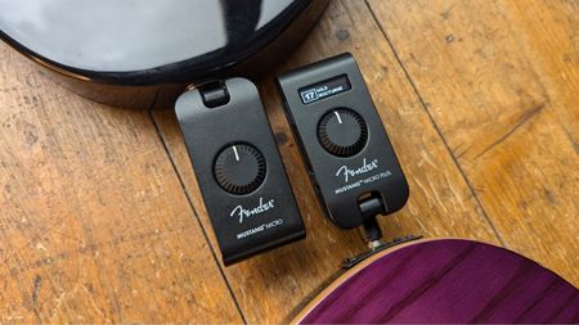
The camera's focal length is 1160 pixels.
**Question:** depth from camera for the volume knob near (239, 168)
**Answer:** 51.9 centimetres.

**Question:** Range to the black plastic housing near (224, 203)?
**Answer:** 51.6 centimetres.

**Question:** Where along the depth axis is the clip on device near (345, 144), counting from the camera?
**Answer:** 52.4 centimetres.

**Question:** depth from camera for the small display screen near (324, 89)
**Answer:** 53.0 centimetres.

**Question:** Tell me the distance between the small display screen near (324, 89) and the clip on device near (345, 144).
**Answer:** 2.8 centimetres.

